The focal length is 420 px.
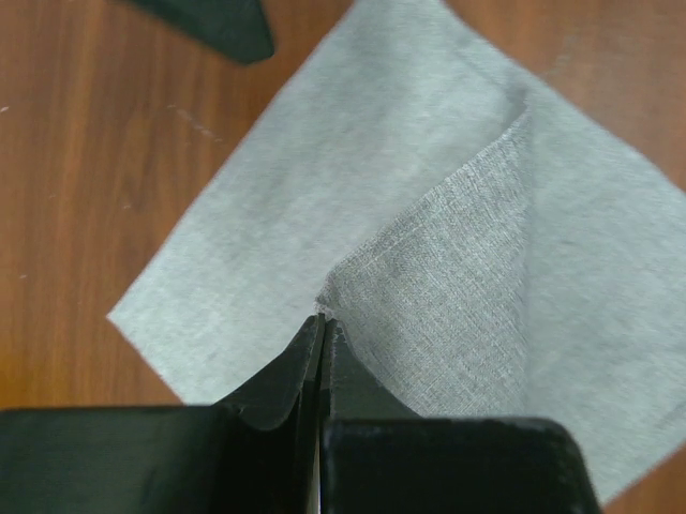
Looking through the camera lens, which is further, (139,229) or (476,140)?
(139,229)

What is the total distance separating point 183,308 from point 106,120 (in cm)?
12.6

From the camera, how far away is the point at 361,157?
215 millimetres

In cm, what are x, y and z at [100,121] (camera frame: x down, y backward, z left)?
(-8.6, -25.5, 15.4)

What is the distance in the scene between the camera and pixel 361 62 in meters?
0.21

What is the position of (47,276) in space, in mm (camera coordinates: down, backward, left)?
(11, -270, 198)

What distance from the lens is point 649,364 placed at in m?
0.18

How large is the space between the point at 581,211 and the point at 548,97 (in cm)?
5.5

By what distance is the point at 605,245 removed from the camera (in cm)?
18.9

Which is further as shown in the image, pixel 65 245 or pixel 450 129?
pixel 65 245

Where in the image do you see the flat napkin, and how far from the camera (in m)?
(268, 203), 0.229 m

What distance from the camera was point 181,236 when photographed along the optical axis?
243 millimetres

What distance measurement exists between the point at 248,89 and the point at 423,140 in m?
0.10

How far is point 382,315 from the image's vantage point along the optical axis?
0.19 metres

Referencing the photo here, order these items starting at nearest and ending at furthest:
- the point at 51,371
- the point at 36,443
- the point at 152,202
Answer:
1. the point at 36,443
2. the point at 152,202
3. the point at 51,371

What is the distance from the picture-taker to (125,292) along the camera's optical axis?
0.837ft

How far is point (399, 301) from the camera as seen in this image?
0.19m

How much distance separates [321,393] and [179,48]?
23.5 cm
